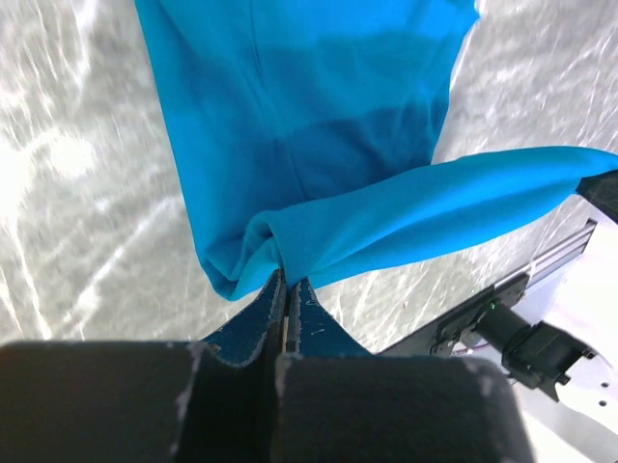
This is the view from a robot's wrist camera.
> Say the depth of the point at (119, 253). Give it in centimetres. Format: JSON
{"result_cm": 23.3}
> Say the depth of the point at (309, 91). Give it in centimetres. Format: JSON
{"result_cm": 23.9}
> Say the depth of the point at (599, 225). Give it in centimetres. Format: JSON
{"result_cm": 67.6}
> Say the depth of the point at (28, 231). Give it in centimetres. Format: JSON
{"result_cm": 19.9}
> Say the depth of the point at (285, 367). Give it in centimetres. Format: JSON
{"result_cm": 3.4}
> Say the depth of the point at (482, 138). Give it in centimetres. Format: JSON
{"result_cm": 36.6}
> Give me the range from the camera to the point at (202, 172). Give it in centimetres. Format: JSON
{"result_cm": 22.7}
